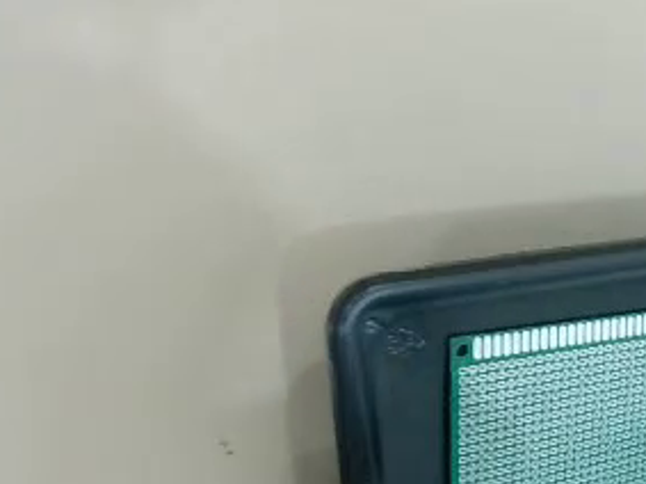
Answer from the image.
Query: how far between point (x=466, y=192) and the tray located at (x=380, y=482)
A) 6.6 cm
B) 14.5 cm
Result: A)
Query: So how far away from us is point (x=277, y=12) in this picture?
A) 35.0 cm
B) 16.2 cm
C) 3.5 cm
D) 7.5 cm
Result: B)
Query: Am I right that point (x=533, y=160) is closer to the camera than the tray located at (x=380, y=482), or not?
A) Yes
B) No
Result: B)
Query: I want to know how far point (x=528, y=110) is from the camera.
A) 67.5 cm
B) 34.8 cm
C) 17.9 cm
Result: C)
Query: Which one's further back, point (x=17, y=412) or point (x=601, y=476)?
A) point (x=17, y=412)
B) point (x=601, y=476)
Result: B)
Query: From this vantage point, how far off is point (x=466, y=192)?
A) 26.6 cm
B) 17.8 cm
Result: B)
